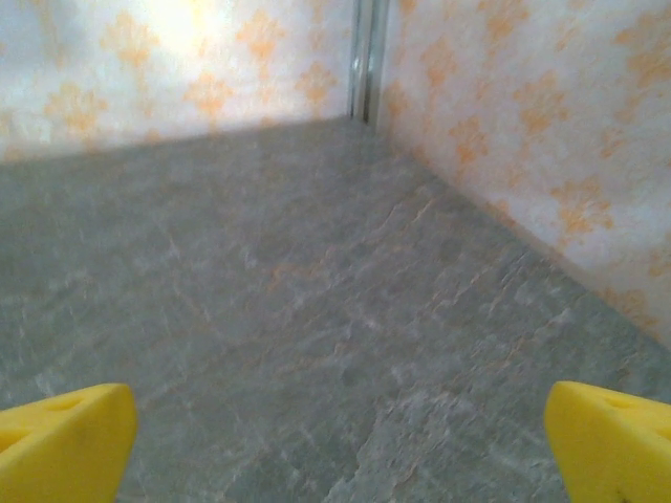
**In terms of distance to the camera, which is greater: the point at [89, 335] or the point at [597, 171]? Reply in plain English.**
In this photo, of the point at [89, 335] and the point at [597, 171], the more distant one is the point at [597, 171].

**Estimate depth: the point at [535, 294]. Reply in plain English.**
Measured from the camera, the point at [535, 294] is 29.9cm away.

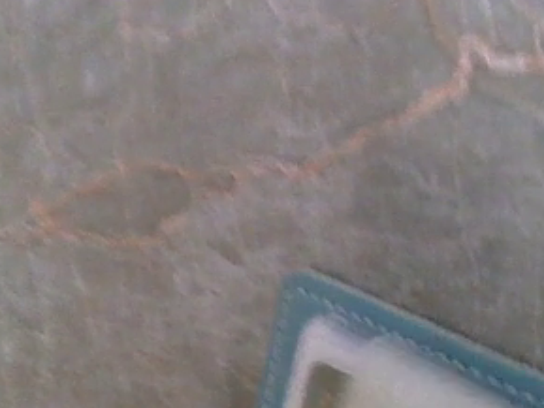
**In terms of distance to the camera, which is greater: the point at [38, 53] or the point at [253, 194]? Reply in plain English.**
In this photo, of the point at [38, 53] and the point at [253, 194], the more distant one is the point at [38, 53].

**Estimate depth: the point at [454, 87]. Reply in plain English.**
Measured from the camera, the point at [454, 87] is 11.6cm away.

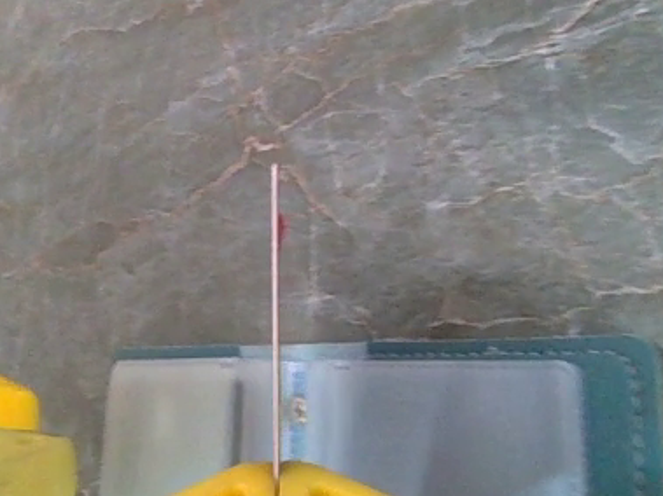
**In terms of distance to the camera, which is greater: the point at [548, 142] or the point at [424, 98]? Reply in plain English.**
In this photo, of the point at [548, 142] and the point at [424, 98], the more distant one is the point at [424, 98].

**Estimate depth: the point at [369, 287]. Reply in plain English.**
Measured from the camera, the point at [369, 287] is 16.0cm away.

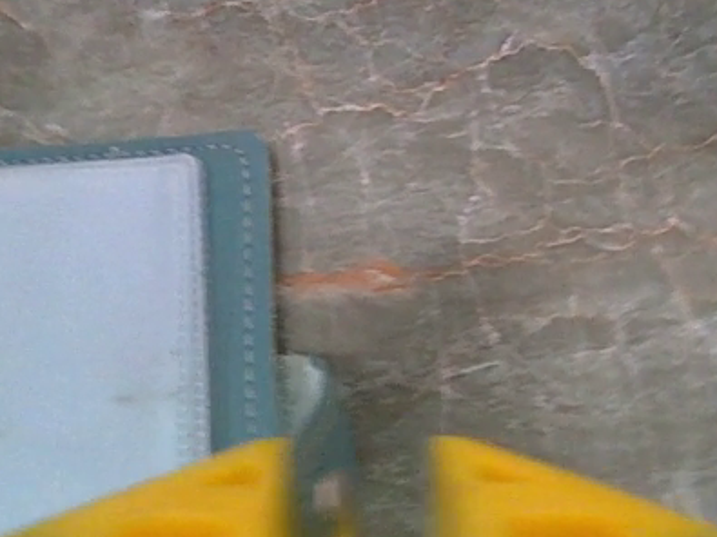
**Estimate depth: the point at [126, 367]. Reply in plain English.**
Measured from the camera, the point at [126, 367] is 12.9cm away.

